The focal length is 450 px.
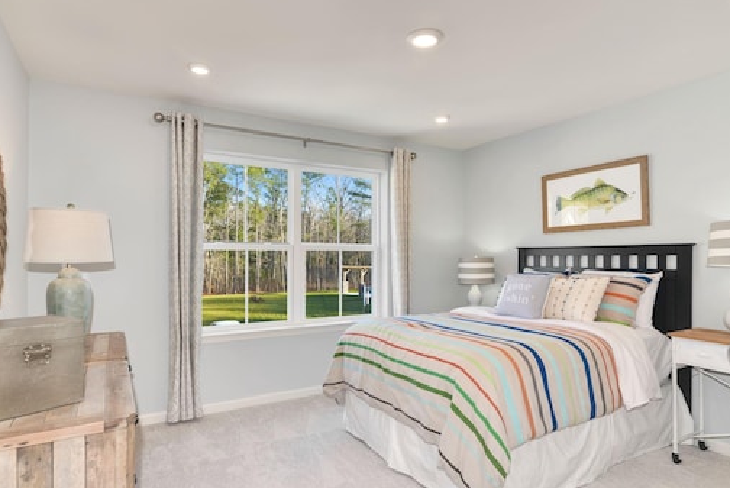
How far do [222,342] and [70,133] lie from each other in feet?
6.29

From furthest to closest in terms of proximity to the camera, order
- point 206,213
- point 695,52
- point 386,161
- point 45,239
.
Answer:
1. point 386,161
2. point 206,213
3. point 695,52
4. point 45,239

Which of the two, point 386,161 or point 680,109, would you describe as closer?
point 680,109

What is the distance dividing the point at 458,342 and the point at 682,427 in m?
1.81

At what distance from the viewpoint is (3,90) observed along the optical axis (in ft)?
7.88

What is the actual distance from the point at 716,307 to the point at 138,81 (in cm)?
420

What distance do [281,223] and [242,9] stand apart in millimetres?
2189

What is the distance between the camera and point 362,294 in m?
4.67

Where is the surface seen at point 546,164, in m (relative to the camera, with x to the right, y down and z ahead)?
(1.68, -0.74, 4.19)

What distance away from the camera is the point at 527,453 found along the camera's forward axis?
2.29m

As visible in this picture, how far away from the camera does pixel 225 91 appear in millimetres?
3354

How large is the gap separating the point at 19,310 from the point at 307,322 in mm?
2172

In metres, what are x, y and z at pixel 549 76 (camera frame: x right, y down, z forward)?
(1.24, -1.13, 3.03)

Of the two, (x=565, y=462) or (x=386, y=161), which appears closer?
(x=565, y=462)

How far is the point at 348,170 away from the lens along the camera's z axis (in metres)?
4.45

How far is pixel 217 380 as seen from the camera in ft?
12.3

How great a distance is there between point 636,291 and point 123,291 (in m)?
3.70

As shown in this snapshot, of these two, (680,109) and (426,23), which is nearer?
(426,23)

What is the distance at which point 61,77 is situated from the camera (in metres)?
3.11

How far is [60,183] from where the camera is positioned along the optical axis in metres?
3.24

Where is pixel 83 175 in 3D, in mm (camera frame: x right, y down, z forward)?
(-2036, -493, 3305)

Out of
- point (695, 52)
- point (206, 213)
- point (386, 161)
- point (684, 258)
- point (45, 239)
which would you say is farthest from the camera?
point (386, 161)

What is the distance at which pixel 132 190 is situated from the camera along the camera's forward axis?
3461 mm
